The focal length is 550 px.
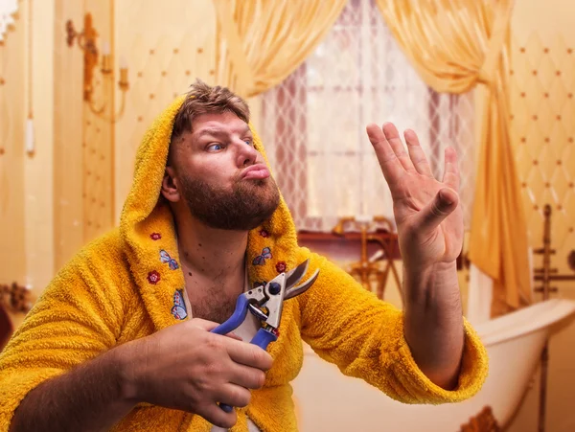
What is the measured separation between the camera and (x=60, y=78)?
2549 millimetres

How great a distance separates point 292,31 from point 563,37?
141 cm

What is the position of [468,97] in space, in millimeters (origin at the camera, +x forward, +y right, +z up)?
(2947, 963, 634)

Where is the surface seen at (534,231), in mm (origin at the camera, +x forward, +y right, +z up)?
(2852, 1273, -79)

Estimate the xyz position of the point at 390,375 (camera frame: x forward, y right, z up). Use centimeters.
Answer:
(92, 17, -27)

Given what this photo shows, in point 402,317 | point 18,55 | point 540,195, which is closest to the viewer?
point 402,317

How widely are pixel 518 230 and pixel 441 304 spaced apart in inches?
82.3

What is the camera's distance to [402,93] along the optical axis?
2.99 meters

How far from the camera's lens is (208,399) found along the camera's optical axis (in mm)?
672

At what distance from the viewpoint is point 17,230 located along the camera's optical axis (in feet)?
7.91

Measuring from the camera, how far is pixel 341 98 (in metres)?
3.00

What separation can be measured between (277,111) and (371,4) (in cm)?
78

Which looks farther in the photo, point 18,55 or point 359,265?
point 359,265

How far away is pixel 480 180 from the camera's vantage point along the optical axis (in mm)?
2775

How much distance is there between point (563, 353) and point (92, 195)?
254cm

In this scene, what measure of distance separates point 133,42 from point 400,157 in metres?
2.65

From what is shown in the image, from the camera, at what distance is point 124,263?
38.4 inches

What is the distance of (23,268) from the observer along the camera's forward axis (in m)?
2.42

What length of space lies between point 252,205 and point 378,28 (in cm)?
238

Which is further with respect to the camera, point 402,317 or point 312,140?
point 312,140

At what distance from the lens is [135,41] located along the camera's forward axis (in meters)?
3.14

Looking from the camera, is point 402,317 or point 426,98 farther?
point 426,98

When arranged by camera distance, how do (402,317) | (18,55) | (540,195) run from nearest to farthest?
(402,317) < (18,55) < (540,195)
